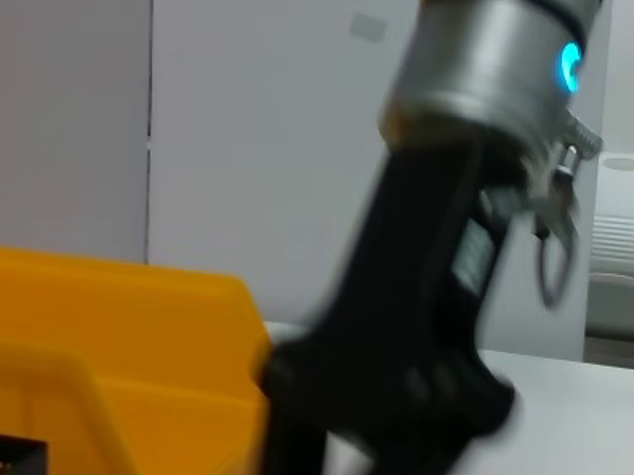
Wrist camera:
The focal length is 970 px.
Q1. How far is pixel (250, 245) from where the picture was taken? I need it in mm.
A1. 883 millimetres.

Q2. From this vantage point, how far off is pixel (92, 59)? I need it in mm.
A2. 786 millimetres.

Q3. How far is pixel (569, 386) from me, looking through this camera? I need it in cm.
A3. 72.3 centimetres.

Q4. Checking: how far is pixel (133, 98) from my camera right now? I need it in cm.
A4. 85.3 centimetres.

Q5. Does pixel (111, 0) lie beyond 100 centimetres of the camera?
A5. No.

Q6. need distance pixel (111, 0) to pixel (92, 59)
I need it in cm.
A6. 5.8 centimetres.

